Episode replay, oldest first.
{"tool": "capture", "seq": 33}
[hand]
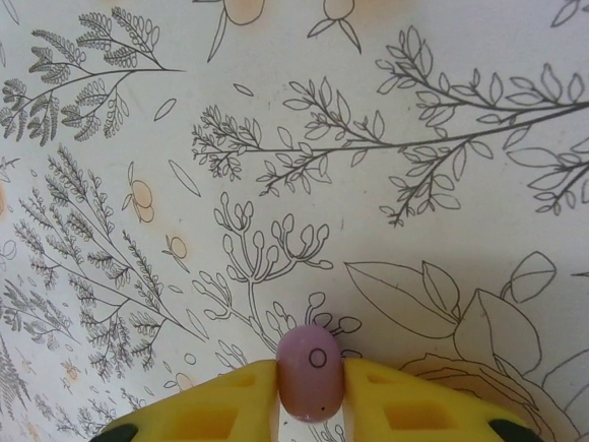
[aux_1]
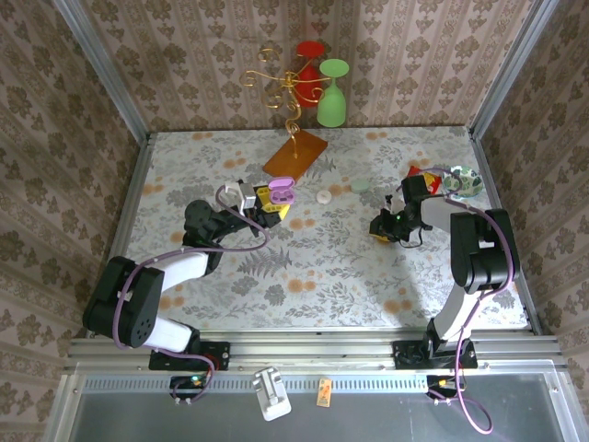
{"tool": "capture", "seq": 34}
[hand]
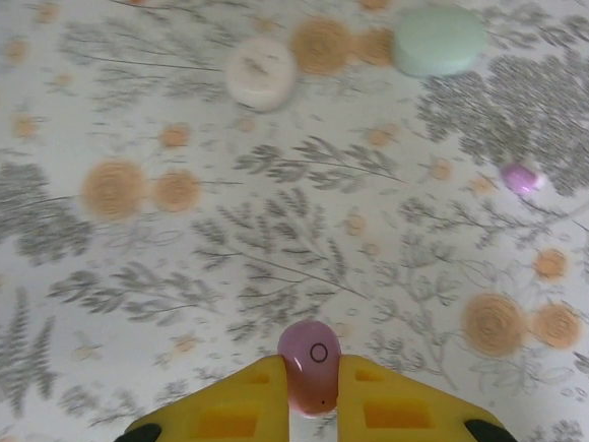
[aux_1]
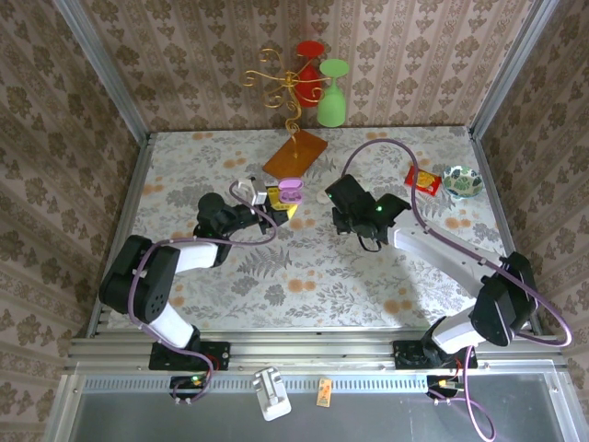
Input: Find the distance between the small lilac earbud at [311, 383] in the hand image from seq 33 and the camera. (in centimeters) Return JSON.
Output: {"value_cm": 9}
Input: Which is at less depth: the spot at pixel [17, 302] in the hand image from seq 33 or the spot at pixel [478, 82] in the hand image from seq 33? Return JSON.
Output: {"value": "spot at pixel [478, 82] in the hand image from seq 33"}
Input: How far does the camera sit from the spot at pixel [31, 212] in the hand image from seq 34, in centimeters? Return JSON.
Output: {"value_cm": 26}
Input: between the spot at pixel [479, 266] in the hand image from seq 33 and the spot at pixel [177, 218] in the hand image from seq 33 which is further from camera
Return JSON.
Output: {"value": "spot at pixel [177, 218] in the hand image from seq 33"}
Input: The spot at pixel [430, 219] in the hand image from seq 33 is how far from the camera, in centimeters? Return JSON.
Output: {"value_cm": 7}
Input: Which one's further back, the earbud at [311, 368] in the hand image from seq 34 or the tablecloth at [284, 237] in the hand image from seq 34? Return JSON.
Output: {"value": "tablecloth"}
